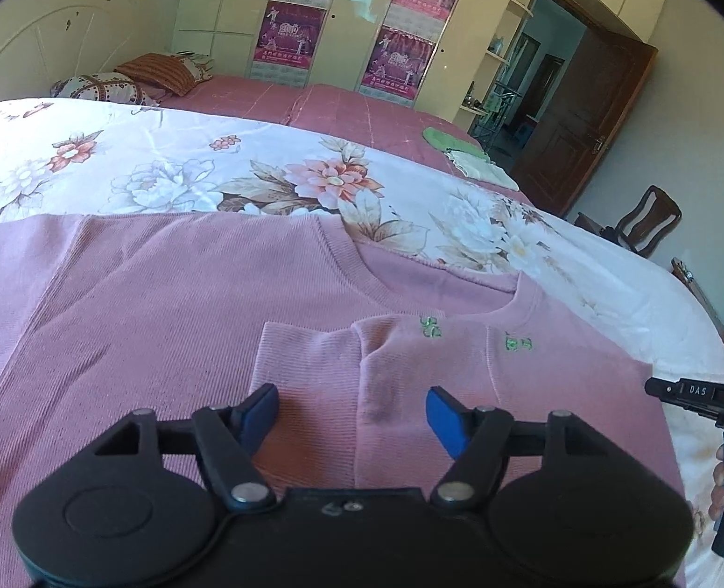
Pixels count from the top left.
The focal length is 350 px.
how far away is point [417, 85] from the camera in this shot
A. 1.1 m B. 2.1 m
B. 2.1 m
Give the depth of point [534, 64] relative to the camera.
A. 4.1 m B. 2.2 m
A. 4.1 m
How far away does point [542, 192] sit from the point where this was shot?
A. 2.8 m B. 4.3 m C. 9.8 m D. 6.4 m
A. 2.8 m
